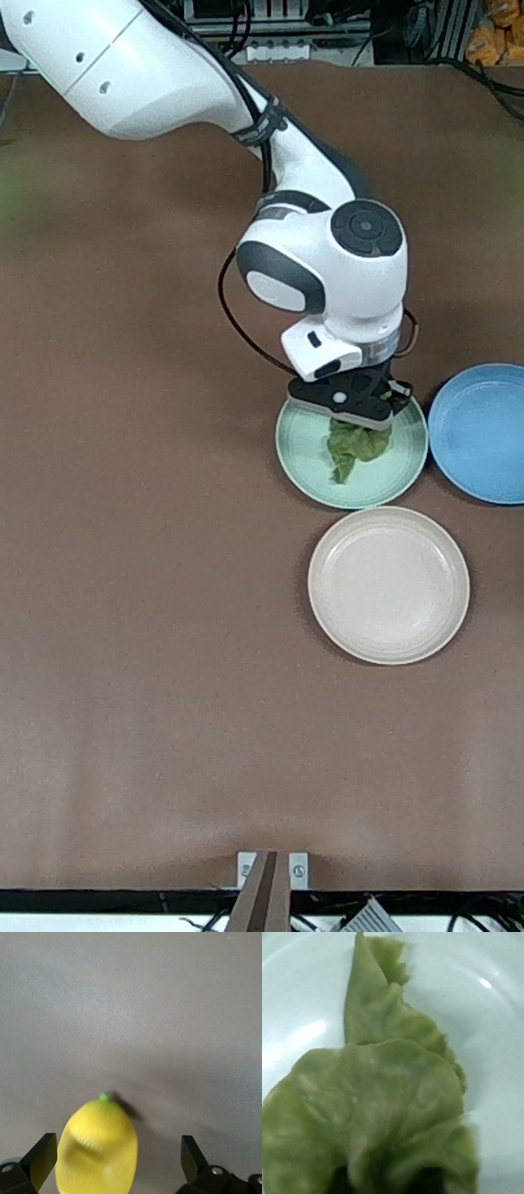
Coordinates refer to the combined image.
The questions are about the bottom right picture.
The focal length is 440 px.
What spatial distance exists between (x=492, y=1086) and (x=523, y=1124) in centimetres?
1.7

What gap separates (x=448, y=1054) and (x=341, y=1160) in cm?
4.8

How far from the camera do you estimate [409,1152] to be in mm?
137

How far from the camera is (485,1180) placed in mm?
156

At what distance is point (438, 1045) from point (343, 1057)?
1.23 inches

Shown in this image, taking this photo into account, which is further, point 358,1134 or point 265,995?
point 265,995

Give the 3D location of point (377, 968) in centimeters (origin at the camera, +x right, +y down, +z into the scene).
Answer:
(-0.5, -3.1, 14.3)

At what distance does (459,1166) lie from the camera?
0.467 ft

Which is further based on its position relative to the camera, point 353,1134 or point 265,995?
point 265,995

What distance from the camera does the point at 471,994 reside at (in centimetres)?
15.2

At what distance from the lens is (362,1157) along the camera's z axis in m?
0.133

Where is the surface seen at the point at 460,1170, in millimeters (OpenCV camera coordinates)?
(22, 34, 143)

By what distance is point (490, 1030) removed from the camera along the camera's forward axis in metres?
0.152

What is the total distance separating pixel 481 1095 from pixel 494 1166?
25 millimetres

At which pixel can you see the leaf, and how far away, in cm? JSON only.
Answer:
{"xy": [369, 1118], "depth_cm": 13.5}

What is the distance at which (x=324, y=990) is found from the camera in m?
0.160

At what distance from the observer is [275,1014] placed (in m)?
0.163
